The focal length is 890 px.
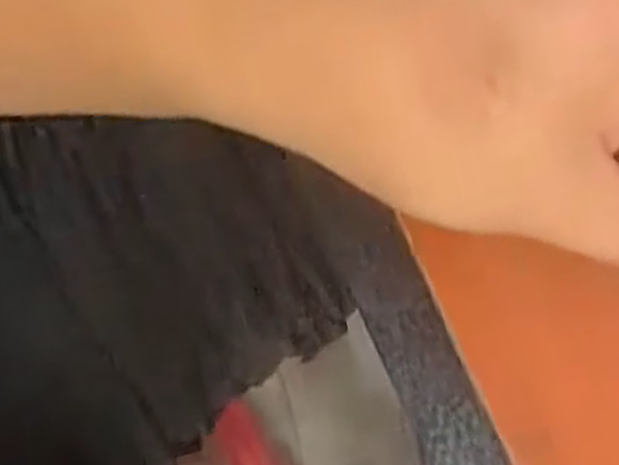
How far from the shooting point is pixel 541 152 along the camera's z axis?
192 mm

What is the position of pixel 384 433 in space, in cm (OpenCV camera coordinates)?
(8.7, 21.9, 102.3)

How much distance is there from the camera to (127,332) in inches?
19.23

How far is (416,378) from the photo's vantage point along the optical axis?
1.182 feet

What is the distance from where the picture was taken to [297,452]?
1039 mm

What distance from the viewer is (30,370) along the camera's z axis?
0.468 meters

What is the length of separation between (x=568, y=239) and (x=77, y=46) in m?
0.130

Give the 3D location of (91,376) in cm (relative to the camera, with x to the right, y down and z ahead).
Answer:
(-10.9, 7.1, 47.9)

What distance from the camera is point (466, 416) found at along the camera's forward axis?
1.163 ft

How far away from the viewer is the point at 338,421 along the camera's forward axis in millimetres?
1033

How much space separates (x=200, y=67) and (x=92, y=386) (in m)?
0.303

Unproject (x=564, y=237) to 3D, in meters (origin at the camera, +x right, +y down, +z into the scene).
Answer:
(0.060, 0.001, 0.207)

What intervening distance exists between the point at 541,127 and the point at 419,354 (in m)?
0.186

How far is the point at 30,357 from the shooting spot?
46.8cm

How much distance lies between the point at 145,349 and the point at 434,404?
0.621 feet

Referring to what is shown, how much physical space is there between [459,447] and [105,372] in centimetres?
20.6

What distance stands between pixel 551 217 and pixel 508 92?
0.109 feet

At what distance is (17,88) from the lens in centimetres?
26.0
